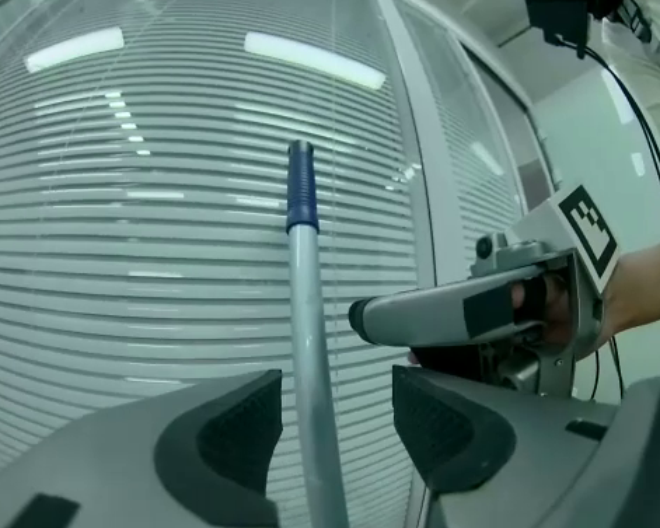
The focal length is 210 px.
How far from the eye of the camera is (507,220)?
49.5 centimetres

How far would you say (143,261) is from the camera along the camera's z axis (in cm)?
19.7

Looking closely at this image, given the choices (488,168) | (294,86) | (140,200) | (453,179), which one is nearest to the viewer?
(140,200)

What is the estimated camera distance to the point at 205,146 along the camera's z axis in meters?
0.237

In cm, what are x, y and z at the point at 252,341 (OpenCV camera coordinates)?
(-9.0, 9.0, 23.1)

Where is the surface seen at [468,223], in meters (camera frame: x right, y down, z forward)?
(0.300, -0.089, 0.405)

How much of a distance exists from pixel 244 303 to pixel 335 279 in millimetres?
118

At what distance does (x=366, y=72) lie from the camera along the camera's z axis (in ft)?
1.201

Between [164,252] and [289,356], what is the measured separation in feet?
0.628

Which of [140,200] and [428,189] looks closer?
[140,200]

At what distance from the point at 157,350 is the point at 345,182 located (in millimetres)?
329

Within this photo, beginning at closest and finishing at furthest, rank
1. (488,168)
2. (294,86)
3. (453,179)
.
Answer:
(294,86)
(453,179)
(488,168)

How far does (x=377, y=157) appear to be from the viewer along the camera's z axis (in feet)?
1.098

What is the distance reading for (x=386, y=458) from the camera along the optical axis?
266 mm

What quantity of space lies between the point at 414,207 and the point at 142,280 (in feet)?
1.357

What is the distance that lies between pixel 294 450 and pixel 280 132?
1.458 feet

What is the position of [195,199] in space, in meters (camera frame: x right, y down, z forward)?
(-0.164, -0.079, 0.227)

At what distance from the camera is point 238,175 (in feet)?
0.820

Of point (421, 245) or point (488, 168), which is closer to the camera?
point (421, 245)

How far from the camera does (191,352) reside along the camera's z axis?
20.4 centimetres

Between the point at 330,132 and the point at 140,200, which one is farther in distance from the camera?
the point at 330,132

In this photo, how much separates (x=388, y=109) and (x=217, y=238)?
15.90 inches

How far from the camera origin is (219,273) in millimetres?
228
